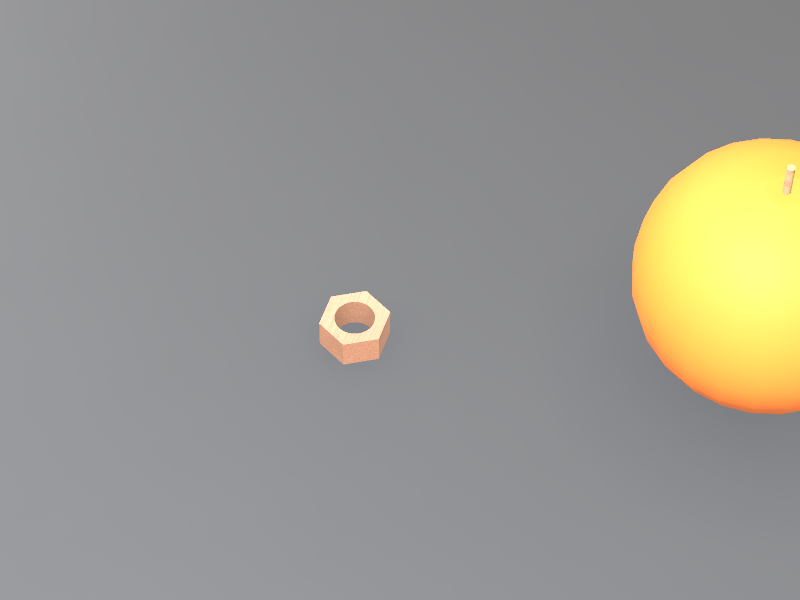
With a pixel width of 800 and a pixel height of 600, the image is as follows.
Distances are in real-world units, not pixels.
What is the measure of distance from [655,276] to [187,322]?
0.151 m

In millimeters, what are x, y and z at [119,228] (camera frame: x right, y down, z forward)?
(-90, -23, 813)

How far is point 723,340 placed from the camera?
2.366 ft

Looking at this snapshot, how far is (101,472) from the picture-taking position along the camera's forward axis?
753 mm

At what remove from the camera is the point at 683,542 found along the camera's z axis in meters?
0.739

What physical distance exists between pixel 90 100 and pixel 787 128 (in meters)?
0.232

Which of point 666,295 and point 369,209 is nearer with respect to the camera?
point 666,295

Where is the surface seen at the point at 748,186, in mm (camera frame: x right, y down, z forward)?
(100, -32, 726)

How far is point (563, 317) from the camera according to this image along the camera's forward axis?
0.791m

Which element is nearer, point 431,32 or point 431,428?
point 431,428

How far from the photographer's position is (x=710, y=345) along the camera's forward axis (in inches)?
28.53

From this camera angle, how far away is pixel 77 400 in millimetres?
770

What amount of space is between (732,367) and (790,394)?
0.065ft

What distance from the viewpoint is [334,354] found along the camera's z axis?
780 mm

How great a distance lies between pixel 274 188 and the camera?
824 millimetres

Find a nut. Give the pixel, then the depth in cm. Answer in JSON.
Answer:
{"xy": [351, 313], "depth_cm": 78.6}

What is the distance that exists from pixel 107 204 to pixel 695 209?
20.1cm

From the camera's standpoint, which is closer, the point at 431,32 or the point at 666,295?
the point at 666,295
